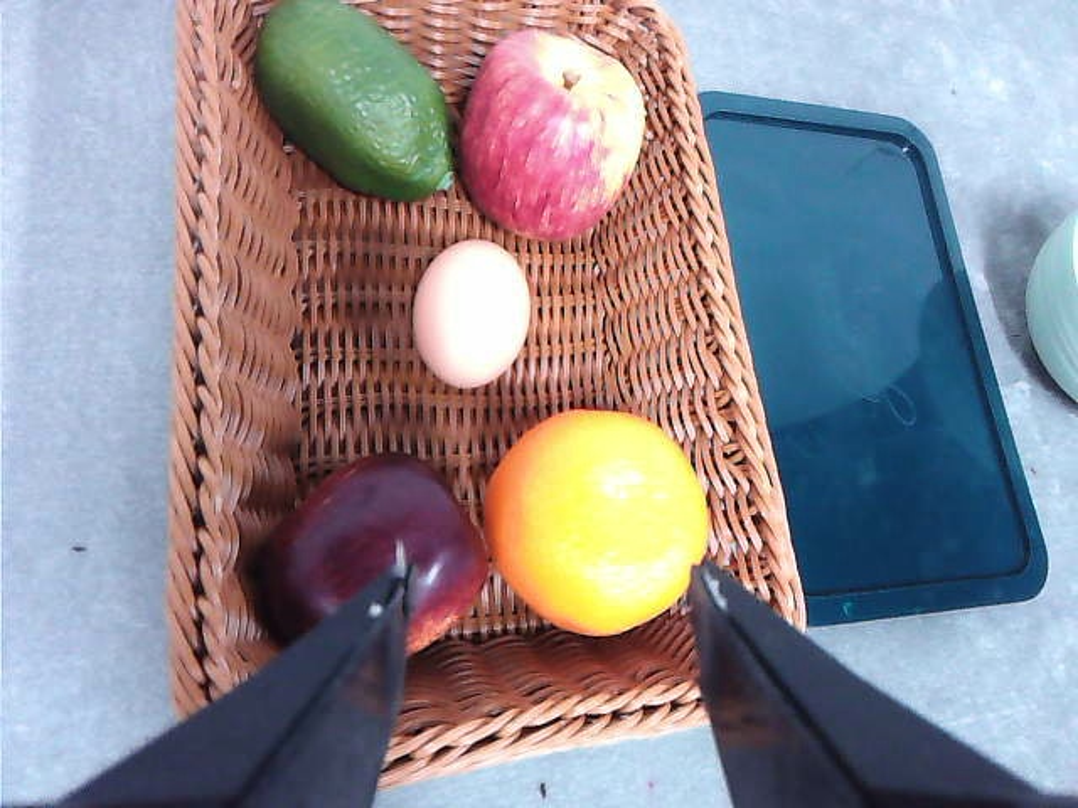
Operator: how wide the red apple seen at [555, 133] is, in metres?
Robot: 0.069 m
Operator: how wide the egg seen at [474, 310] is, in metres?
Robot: 0.043 m
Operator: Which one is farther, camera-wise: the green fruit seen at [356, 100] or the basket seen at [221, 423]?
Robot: the green fruit
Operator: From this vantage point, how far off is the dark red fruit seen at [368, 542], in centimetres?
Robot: 21.9 cm
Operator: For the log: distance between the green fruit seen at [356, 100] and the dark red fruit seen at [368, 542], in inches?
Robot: 6.3 in
